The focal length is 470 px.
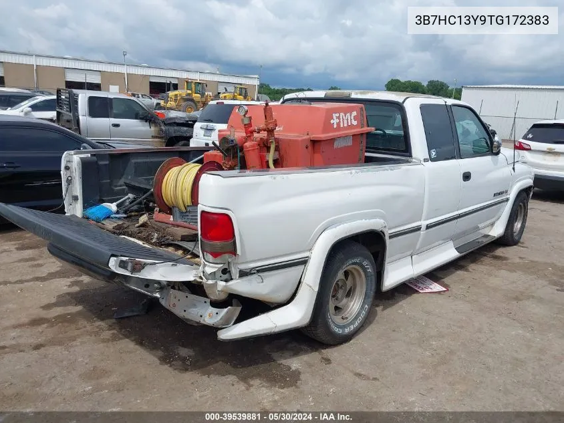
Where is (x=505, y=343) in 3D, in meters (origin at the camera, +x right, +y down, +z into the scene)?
(1.82, 1.08, 3.84)

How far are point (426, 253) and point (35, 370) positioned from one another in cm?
344

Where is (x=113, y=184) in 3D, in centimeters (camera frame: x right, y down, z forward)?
(-158, -25, 442)

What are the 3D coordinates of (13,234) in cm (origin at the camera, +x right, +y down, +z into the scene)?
(-359, 31, 628)

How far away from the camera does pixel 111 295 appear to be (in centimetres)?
444

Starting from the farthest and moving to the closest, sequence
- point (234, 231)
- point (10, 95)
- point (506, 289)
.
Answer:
point (10, 95) > point (506, 289) > point (234, 231)

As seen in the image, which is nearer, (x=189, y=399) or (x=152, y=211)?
(x=189, y=399)

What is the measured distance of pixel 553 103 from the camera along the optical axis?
27012 millimetres

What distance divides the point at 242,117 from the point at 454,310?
2.66m

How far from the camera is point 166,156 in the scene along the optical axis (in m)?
4.93

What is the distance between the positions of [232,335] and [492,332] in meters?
2.39

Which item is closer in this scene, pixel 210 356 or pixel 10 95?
pixel 210 356

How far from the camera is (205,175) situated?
274 cm

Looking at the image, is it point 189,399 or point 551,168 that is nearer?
point 189,399

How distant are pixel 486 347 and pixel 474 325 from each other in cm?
39

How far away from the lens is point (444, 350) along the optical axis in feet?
12.1

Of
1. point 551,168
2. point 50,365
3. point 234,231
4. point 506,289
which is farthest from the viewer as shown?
point 551,168

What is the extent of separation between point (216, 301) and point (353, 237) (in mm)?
1252

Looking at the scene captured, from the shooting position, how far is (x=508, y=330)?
13.4 feet

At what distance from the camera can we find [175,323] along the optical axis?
3.93 meters

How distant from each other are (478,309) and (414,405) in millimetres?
1849

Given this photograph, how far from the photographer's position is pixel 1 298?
4283mm

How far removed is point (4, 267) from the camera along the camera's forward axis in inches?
200
